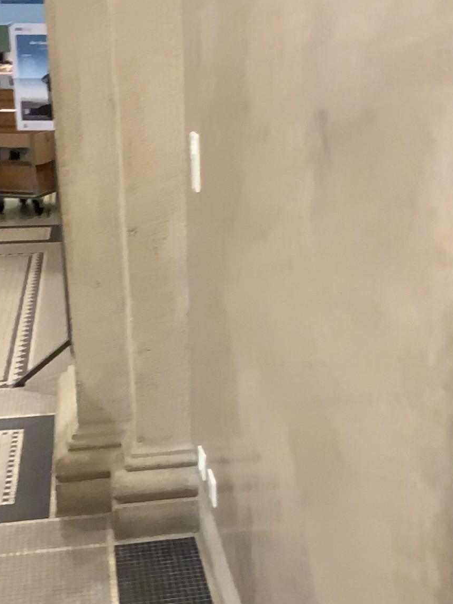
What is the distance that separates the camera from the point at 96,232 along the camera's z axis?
100 inches

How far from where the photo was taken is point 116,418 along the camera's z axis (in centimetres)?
269

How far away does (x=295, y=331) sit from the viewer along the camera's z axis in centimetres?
126

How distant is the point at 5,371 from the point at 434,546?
11.4 feet

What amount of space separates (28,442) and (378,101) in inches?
104

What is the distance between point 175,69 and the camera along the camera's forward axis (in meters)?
2.29

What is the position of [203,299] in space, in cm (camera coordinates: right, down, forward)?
(-6, 0, 219)

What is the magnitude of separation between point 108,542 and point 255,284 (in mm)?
1366

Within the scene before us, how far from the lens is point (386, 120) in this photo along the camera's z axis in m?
0.83

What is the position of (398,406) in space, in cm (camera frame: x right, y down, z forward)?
(17, 10, 83)

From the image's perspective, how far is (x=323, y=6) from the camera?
3.41 ft

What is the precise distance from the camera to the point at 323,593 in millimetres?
1173

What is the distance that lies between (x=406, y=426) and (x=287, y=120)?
1.93 ft

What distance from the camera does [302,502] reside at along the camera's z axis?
1273 millimetres

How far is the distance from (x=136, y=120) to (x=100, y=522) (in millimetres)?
1252

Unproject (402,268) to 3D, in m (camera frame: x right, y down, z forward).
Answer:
(0.17, -0.03, 0.80)

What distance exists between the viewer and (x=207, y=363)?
7.22ft

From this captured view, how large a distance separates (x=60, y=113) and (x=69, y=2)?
30cm
